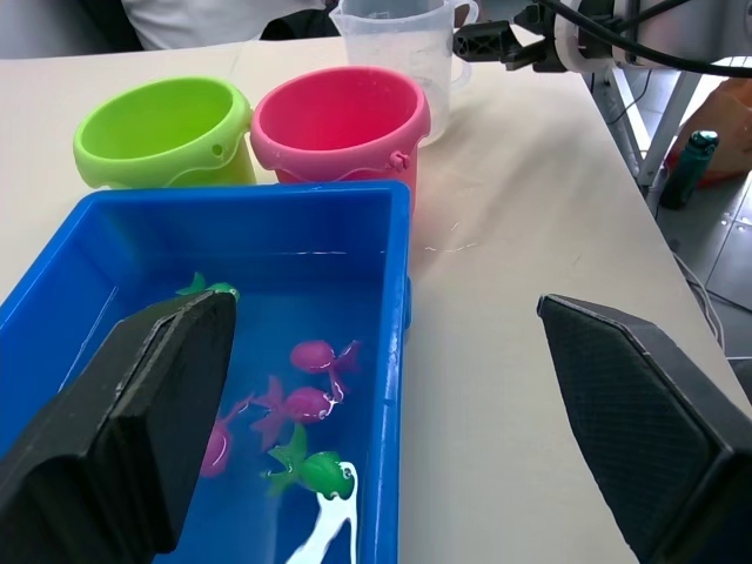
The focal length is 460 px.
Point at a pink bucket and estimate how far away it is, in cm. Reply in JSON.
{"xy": [364, 114], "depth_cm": 35.3}
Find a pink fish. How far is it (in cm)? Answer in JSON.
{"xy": [307, 405], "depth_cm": 22.8}
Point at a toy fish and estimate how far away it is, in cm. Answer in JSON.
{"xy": [320, 472], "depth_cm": 20.3}
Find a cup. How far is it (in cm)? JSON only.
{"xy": [183, 147], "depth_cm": 28.1}
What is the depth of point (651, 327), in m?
0.072
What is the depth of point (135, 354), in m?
0.064
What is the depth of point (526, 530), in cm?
19.6
